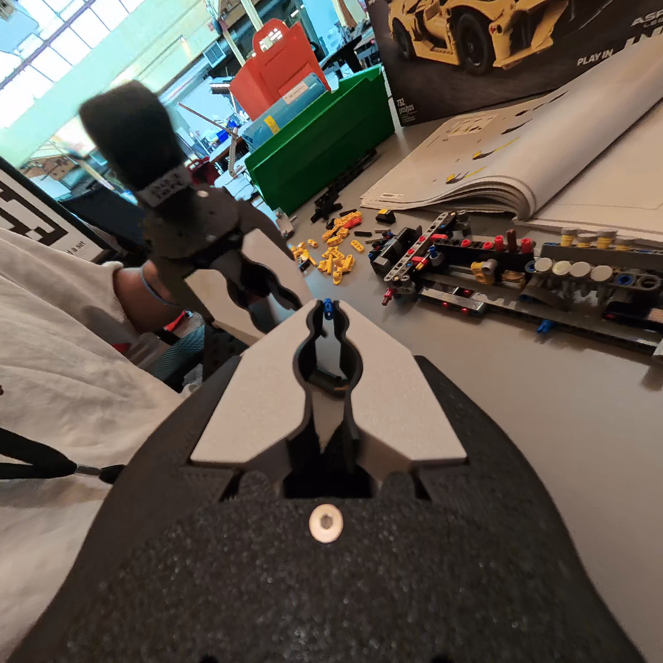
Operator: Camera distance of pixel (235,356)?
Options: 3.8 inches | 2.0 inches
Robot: 3.8 inches
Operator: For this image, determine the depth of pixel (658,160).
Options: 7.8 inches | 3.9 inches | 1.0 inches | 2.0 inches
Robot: 7.8 inches
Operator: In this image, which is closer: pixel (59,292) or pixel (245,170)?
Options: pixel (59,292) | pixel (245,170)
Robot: pixel (59,292)
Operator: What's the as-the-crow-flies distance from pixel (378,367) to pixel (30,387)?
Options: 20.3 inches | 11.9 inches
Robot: 11.9 inches
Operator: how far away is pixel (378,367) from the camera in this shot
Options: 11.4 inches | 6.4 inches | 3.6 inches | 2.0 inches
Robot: 3.6 inches
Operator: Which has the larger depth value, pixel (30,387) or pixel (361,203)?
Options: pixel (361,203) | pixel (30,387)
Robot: pixel (361,203)
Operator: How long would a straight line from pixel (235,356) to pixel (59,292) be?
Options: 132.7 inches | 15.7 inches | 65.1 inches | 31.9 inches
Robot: 15.7 inches
